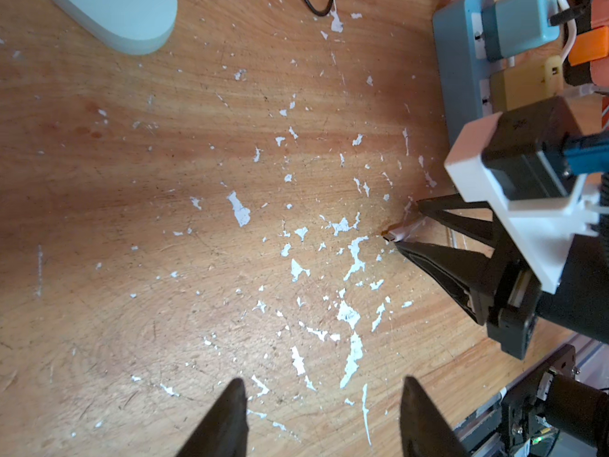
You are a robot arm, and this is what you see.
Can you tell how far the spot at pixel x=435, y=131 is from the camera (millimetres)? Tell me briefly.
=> Around 271 mm.
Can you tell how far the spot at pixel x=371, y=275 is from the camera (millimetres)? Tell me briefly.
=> Around 243 mm.
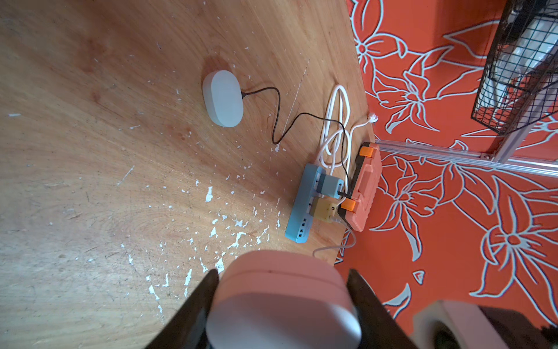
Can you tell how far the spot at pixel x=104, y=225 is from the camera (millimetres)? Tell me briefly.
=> Around 179 mm.
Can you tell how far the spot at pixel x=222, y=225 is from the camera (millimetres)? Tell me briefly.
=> Around 284 mm.
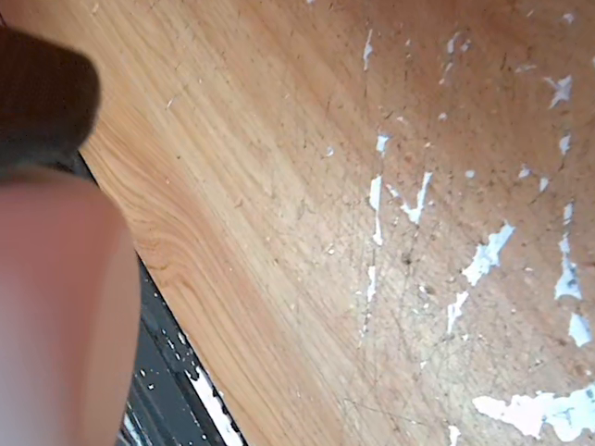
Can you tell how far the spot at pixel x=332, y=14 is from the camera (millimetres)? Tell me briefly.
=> Around 259 mm.
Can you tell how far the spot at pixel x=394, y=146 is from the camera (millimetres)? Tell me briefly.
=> Around 247 mm.
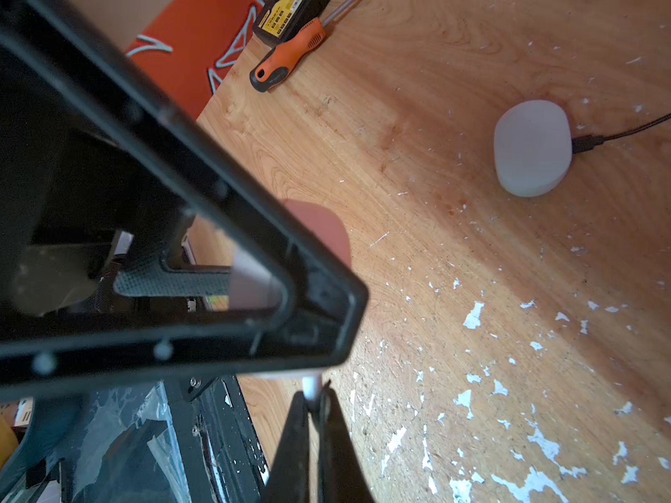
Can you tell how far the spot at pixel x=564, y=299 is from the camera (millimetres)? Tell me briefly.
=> Around 192 mm.
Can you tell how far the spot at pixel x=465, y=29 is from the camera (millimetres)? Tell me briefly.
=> Around 260 mm.
